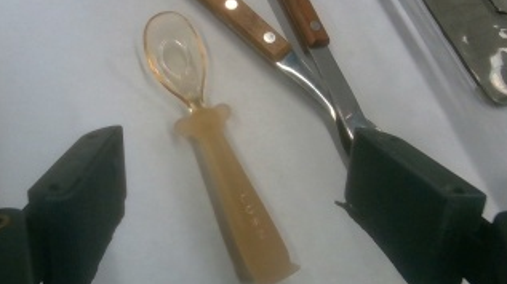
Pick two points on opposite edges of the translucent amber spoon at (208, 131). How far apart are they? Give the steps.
Actual span ≈ 14.1 cm
Endpoints: (158, 13), (272, 282)
Apparent span = √((272 - 158)² + (282 - 13)²) = 292 px
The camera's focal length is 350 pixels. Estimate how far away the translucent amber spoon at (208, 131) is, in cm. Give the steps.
Depth = focal length · actual span / apparent span = 350 · 14.1 / 292 = 16.9 cm
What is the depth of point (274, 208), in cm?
15.9
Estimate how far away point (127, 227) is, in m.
0.152
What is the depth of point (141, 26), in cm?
18.3
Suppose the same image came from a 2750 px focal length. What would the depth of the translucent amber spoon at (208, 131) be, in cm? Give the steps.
Depth = focal length · actual span / apparent span = 2750 · 14.1 / 292 = 132.8 cm
